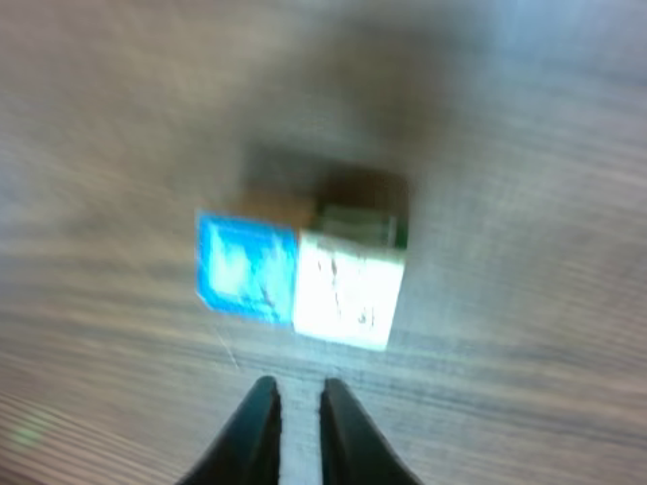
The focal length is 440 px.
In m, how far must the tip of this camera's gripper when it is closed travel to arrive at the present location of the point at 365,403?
0.088

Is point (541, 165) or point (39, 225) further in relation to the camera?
point (39, 225)

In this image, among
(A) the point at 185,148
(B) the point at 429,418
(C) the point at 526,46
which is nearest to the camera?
(C) the point at 526,46

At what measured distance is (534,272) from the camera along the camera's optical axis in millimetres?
142

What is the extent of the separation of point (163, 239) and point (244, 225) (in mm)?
57

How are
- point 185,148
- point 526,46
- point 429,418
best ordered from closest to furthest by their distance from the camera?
point 526,46
point 185,148
point 429,418

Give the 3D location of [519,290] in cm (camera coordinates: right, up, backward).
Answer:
(6.3, -1.5, -14.5)

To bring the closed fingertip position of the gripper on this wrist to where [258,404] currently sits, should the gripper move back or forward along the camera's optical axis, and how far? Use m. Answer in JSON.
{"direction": "back", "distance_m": 0.018}

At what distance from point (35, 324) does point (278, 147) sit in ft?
0.480

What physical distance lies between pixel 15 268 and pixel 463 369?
7.48 inches

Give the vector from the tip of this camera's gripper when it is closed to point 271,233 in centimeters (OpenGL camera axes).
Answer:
(-0.9, 3.7, -2.6)

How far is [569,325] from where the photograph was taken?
0.146m

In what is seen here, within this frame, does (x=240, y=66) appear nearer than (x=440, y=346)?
Yes

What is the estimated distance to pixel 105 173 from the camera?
15.7 centimetres

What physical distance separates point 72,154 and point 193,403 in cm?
11.7

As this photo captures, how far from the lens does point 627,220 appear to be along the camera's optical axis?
13.1 cm

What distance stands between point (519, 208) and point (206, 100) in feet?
0.341

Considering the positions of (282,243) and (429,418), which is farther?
(429,418)

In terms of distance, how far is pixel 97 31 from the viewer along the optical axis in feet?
0.454

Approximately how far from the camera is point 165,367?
188 millimetres

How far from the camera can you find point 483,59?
0.122 m

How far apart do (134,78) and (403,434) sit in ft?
0.545

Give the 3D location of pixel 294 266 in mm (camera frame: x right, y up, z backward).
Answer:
(-8, -7, -122)

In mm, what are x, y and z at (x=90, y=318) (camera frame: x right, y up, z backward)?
(-102, -33, -186)

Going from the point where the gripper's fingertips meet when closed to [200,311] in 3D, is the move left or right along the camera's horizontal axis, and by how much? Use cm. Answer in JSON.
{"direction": "left", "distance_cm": 4.4}

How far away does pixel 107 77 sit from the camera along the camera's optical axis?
14.4cm

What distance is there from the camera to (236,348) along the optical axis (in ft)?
0.579
